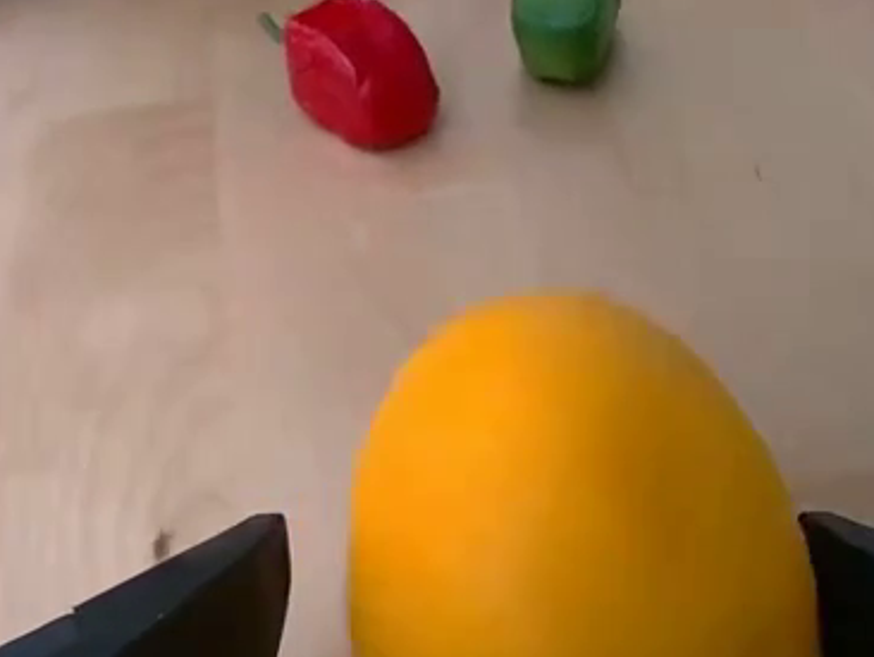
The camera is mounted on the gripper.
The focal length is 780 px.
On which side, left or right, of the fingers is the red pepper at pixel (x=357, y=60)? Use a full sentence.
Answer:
Aligning the TCP with the red pepper at pixel (x=357, y=60) requires a shift to the left.
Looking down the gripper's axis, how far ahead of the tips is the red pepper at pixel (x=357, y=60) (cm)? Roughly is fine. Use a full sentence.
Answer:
The along-axis distance from the fingertips to the red pepper at pixel (x=357, y=60) works out to 8 cm.
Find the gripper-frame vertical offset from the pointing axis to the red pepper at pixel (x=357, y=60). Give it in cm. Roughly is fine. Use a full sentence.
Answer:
To bring the jaws onto the red pepper at pixel (x=357, y=60) vertically in the wrist view, the gripper should travel 7 cm up.
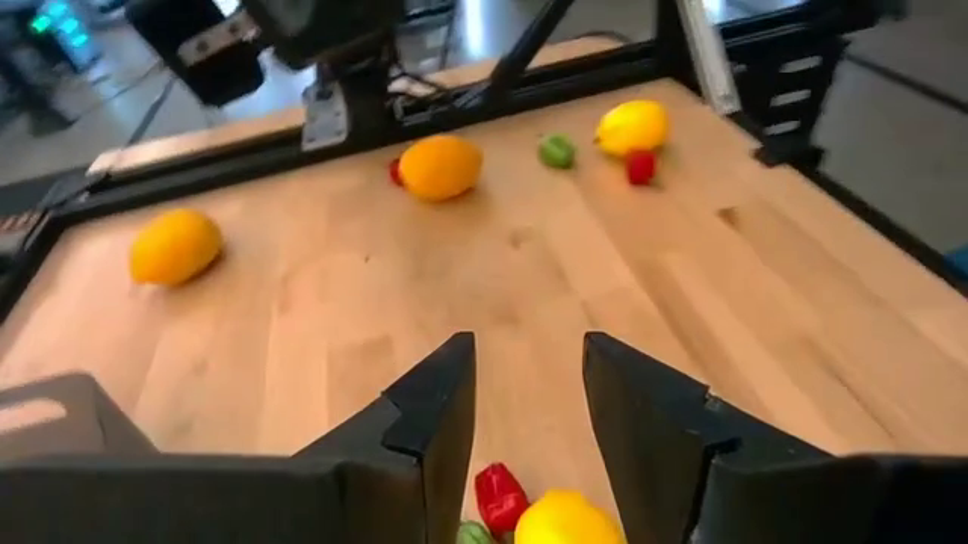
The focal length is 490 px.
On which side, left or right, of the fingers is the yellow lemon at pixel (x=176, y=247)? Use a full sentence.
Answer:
Aligning the TCP with the yellow lemon at pixel (x=176, y=247) requires a shift to the left.
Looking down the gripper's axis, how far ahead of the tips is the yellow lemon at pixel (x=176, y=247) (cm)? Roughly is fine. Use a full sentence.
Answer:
The along-axis distance from the fingertips to the yellow lemon at pixel (x=176, y=247) works out to 31 cm.
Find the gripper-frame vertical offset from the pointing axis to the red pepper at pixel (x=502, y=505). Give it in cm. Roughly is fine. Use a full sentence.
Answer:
To bring the jaws onto the red pepper at pixel (x=502, y=505) vertically in the wrist view, the gripper should travel 13 cm down.
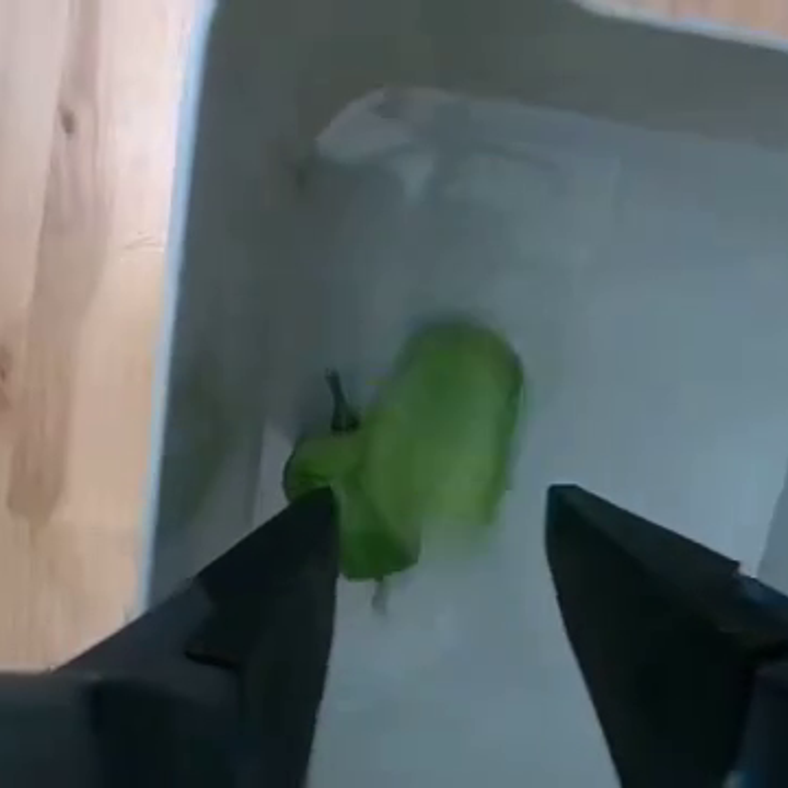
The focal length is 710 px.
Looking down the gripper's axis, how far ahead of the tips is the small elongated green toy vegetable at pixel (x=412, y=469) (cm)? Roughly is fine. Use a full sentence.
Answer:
The along-axis distance from the fingertips to the small elongated green toy vegetable at pixel (x=412, y=469) works out to 4 cm.
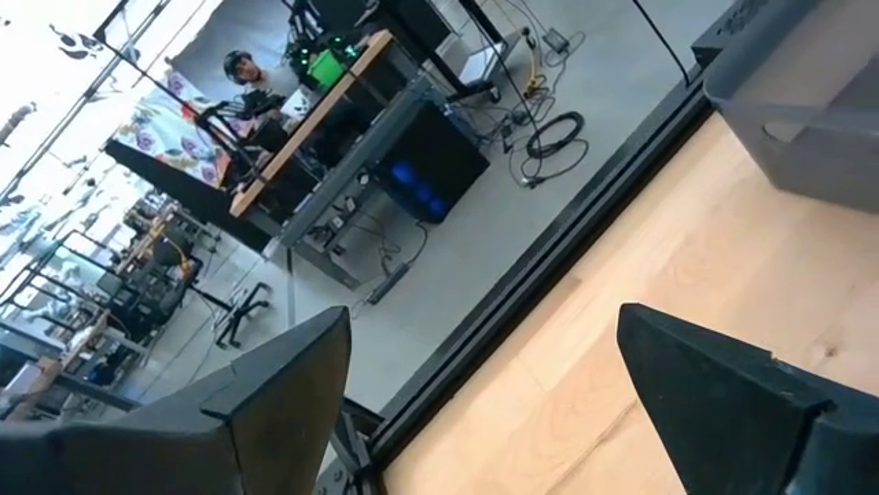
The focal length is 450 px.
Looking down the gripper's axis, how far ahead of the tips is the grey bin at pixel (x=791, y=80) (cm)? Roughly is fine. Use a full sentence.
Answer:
The along-axis distance from the fingertips to the grey bin at pixel (x=791, y=80) works out to 19 cm.
